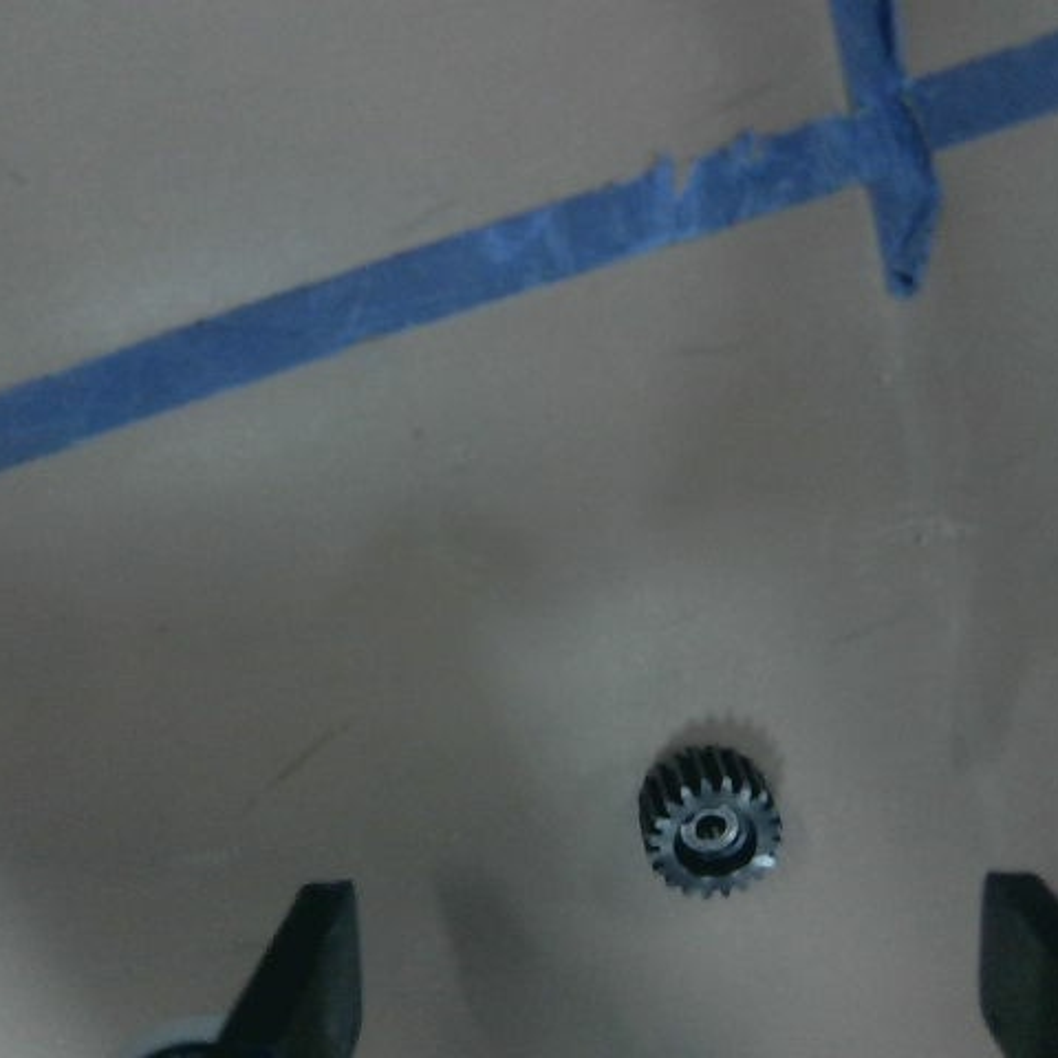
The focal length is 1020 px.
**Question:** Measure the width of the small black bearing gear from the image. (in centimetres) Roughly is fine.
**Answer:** 2 centimetres

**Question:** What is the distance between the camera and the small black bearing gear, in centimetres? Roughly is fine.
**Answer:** 16 centimetres

